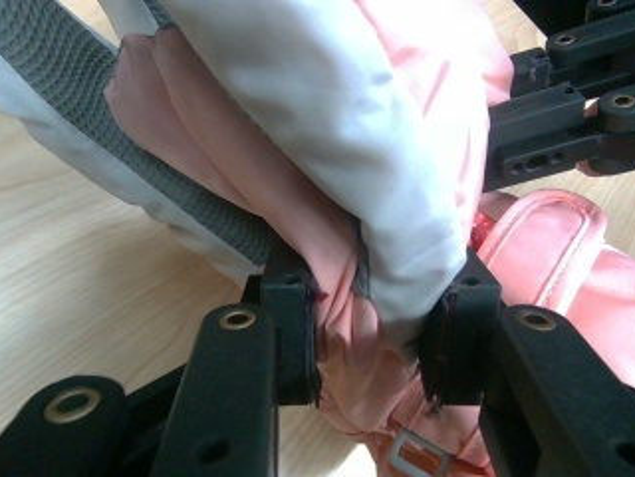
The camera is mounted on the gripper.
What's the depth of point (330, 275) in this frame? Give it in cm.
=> Looks like 8.3 cm.
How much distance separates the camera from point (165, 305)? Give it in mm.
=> 184 mm.
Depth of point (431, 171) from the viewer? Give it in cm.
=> Approximately 6.8 cm.
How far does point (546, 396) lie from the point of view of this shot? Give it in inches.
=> That's 2.2 in.
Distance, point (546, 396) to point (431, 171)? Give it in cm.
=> Roughly 3.6 cm in a straight line.
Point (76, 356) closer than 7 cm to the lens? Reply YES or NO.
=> NO
